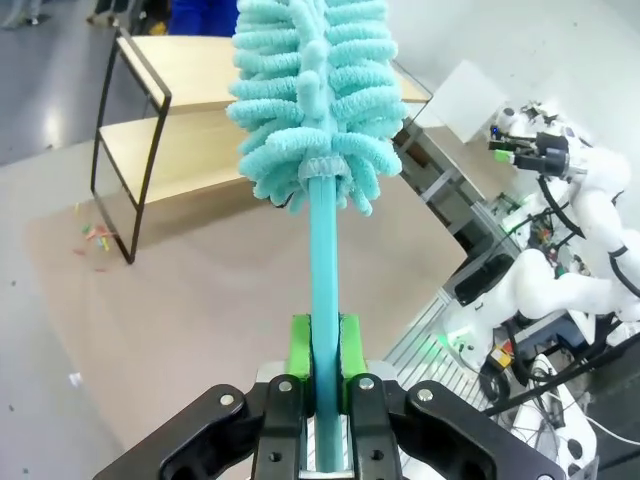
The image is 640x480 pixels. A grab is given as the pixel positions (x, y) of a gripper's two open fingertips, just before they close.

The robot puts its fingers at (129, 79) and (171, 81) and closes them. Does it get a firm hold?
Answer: Yes

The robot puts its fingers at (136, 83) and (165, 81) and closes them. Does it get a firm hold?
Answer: Yes

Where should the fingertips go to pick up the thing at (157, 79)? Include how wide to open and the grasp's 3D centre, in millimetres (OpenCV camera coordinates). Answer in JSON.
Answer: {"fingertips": [[135, 86], [170, 85]], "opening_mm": 49, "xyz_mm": [-214, -202, 392]}

